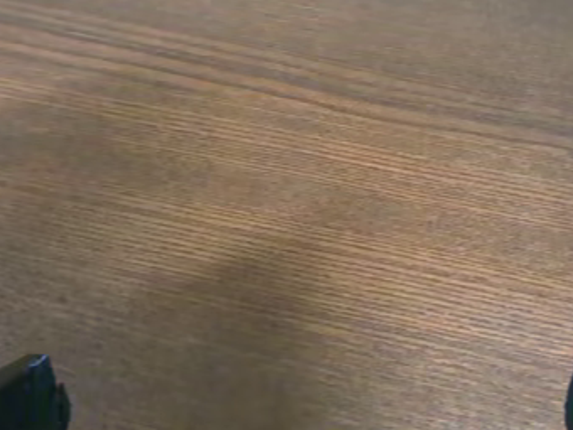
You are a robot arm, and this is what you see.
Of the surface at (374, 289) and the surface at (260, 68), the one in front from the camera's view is the surface at (374, 289).
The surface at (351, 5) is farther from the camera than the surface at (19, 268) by 3.1 in.
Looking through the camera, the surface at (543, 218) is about 8.9 in away.
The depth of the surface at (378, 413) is 7.4 in.
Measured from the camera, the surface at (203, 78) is 10.4 in away.
